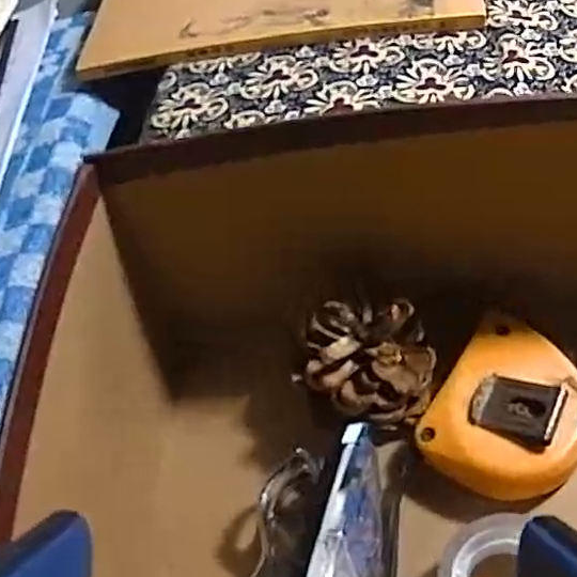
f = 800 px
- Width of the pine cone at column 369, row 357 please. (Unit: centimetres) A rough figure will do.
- Maybe 5cm.
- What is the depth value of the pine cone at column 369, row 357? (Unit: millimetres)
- Maybe 271mm.
